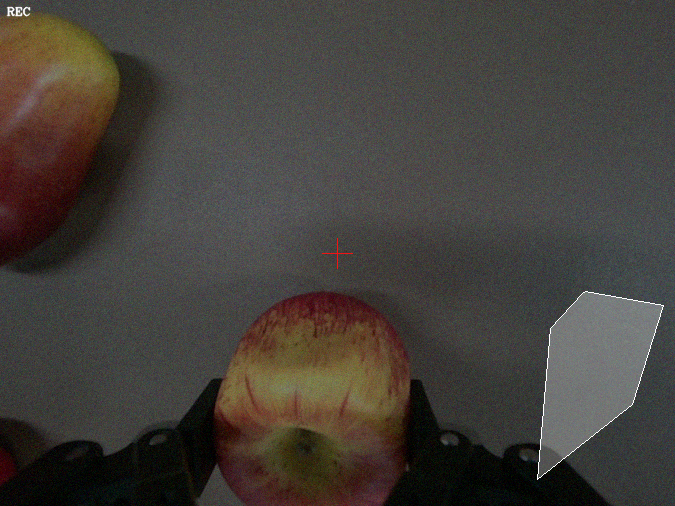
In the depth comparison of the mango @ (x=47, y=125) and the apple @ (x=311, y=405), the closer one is the apple.
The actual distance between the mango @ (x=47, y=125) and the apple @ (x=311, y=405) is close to 14.5 cm.
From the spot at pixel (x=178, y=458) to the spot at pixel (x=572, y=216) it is 18.1 cm.
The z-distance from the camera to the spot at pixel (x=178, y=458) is 10.1 cm.
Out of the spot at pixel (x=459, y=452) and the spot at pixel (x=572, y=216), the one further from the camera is the spot at pixel (x=572, y=216).
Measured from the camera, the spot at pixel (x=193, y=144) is 19.4 cm away.
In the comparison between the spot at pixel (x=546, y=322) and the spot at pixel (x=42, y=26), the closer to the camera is the spot at pixel (x=42, y=26).
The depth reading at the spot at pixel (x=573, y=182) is 18.4 cm.
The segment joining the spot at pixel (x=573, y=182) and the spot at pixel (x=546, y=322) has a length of 6.5 cm.
